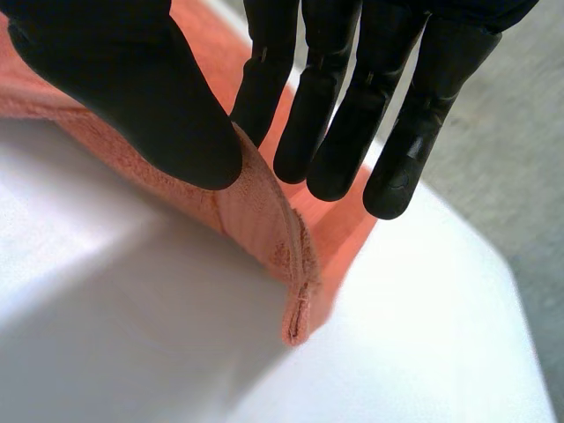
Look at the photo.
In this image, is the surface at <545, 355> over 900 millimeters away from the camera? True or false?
false
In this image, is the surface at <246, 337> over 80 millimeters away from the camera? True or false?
true
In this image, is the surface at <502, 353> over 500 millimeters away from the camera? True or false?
false
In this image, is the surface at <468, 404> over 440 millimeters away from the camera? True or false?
false
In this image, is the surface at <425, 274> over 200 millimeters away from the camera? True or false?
true
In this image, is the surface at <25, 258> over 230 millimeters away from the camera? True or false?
false
